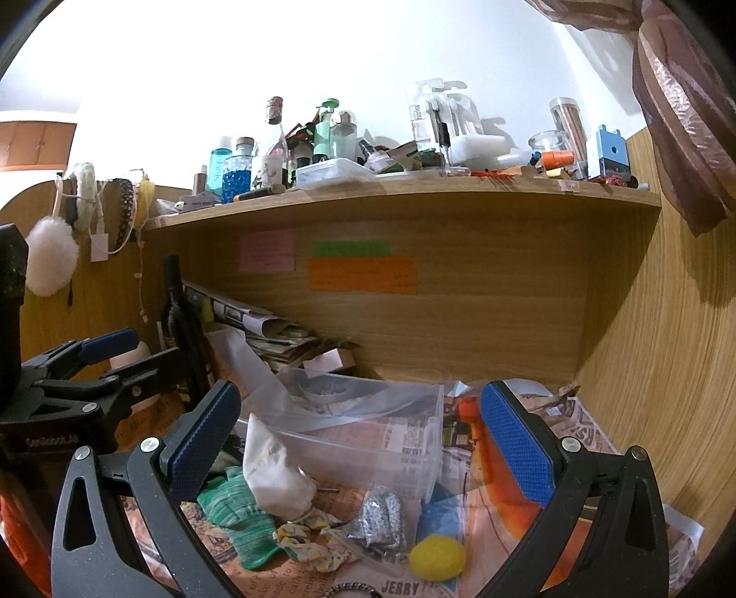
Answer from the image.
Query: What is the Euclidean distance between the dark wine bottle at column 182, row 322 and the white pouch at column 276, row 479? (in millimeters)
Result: Roughly 296 millimeters.
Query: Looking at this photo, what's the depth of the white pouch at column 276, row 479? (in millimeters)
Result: Roughly 226 millimeters.
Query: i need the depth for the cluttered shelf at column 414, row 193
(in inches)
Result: Maybe 10.0 inches.
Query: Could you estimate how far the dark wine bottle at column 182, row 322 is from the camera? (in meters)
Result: I'd estimate 0.390 meters.
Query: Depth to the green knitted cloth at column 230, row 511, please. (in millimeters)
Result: Approximately 193 millimeters.
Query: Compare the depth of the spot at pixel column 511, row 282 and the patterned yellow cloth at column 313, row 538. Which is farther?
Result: The spot at pixel column 511, row 282 is deeper.
